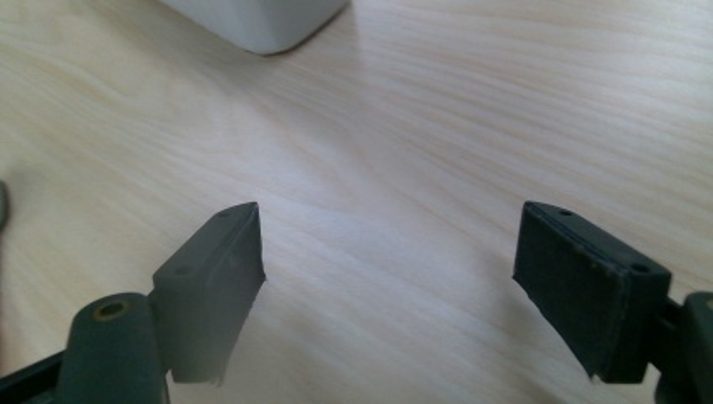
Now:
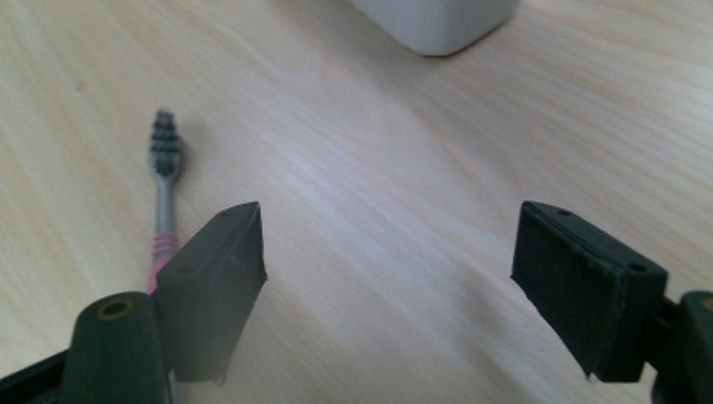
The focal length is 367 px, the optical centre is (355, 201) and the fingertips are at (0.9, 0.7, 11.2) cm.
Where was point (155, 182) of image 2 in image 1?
out of view
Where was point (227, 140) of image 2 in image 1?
[65, 173]
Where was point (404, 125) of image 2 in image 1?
[248, 124]
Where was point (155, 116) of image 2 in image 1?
out of view
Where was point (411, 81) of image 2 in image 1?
[254, 81]
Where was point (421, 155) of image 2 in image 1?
[266, 150]
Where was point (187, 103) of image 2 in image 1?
[23, 145]
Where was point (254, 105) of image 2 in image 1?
[96, 133]
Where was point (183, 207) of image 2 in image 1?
[14, 253]
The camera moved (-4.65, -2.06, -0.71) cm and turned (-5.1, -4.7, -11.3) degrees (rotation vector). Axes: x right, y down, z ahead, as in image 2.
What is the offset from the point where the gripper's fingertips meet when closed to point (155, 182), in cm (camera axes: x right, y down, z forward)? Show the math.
Same point in image 1: out of view, so can't triangulate
Depth by eye ≈ 16.6 cm
Right of the camera = (x − centre x) × depth ÷ focal length = (155 − 355) × 16.6 ÷ 367 = -9.0 cm
Down from the camera = (y − centre y) × depth ÷ focal length = (182 − 201) × 16.6 ÷ 367 = -0.9 cm
From the fingertips = (right, down, depth) − fingertips = (-9.0, -0.9, 16.6) − (0.9, 0.7, 11.2) = (-9.9, -1.6, 5.4) cm
Would the fingertips close on that exact spot? no
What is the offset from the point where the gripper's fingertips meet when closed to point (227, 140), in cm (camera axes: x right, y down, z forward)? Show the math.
Same point in image 1: (65, 173)
Lens distortion: small
Corrected for the turn = (65, 173) rotated by (5.1, 4.7, 11.3) degrees = (120, 91)
Parallax in x = 120 − 227 = -107 px
Pixels from centre = 120 − 355 = -235 px
Depth = (focal length × move right − pixels from centre × move ahead) ÷ parallax = (367 × (-4.65) − (-235) × (-0.71)) ÷ (-107) = (-1706.55 − 166.85) ÷ (-107) = -1873.4 ÷ (-107) = 17.5 cm
Right of the camera = (x − centre x) × depth ÷ focal length = (227 − 355) × 17.5 ÷ 367 = -6.1 cm
Down from the camera = (y − centre y) × depth ÷ focal length = (140 − 201) × 17.5 ÷ 367 = -2.9 cm
From the fingertips = (right, down, depth) − fingertips = (-6.1, -2.9, 17.5) − (0.9, 0.7, 11.2) = (-7.0, -3.6, 6.3) cm
Would the fingertips close on that exact spot? no
